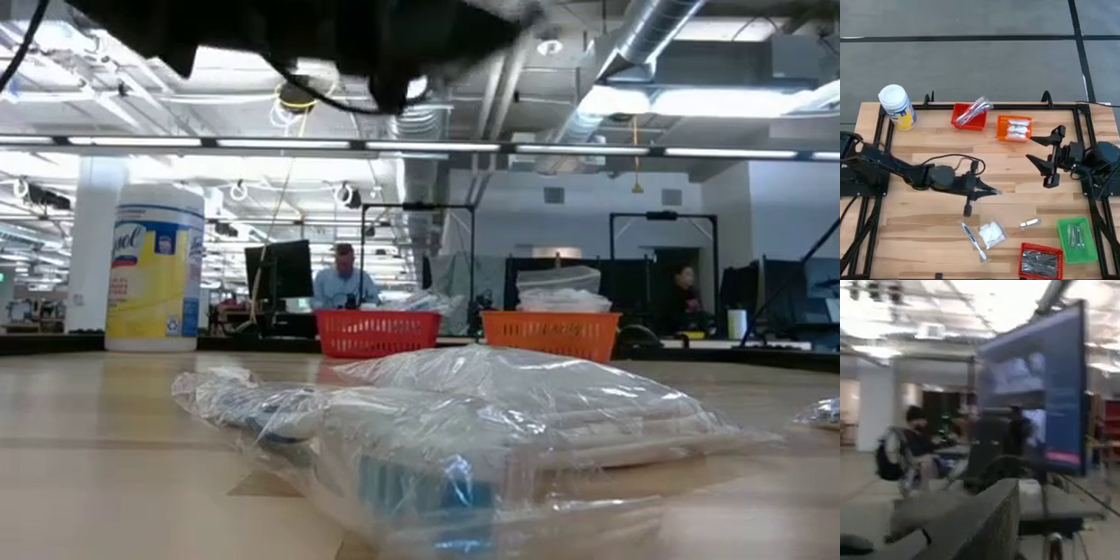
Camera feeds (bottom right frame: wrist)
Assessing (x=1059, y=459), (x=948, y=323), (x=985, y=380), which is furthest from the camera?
(x=948, y=323)

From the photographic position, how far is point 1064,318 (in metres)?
0.999

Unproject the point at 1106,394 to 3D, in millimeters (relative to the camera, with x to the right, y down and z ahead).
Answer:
(1745, -355, 5477)

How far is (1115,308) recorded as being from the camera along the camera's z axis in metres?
5.224

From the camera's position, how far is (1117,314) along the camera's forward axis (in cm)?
532.7

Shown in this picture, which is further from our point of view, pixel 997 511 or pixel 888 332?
pixel 888 332

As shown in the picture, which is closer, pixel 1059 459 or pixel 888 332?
pixel 1059 459

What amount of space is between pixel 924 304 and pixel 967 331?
641mm

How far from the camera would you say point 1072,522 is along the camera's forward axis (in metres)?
1.115

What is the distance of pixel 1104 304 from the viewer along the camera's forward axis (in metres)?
5.213

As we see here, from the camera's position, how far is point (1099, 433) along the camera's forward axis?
217.58 inches

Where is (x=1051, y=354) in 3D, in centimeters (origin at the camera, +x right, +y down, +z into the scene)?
(18.6, -17.2, 106.3)

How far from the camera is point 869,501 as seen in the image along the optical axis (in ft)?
15.941

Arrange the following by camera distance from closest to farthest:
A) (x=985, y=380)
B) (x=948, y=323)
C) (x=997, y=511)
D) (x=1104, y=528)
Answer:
(x=997, y=511) → (x=985, y=380) → (x=1104, y=528) → (x=948, y=323)

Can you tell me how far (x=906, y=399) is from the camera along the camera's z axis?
581.4 cm

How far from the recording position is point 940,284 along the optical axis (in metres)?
5.324

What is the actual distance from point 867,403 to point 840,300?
52.90 inches

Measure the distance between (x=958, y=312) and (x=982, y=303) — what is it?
354 mm

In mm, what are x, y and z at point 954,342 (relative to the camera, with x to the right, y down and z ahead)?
(-300, -1020, 5658)

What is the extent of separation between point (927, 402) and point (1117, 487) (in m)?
2.869

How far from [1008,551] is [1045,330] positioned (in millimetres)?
1042

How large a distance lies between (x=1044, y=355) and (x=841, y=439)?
17.283ft
